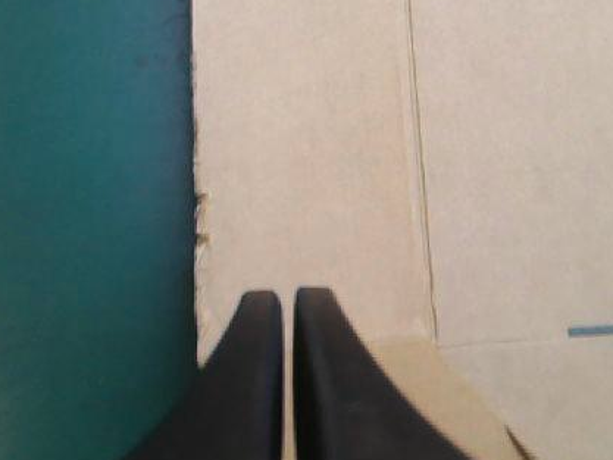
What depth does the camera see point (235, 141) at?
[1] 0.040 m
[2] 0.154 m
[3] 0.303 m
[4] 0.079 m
[3]
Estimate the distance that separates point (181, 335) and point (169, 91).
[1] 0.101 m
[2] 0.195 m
[1]
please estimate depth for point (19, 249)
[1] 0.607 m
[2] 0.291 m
[2]
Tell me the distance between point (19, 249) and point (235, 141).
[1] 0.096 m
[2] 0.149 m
[1]
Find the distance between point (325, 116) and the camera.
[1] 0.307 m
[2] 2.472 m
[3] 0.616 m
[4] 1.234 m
[1]
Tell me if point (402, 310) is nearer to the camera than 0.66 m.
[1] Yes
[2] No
[1]
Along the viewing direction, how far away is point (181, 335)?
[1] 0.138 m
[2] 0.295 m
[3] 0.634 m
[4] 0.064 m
[2]
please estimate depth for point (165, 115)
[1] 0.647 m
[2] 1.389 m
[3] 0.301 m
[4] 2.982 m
[3]
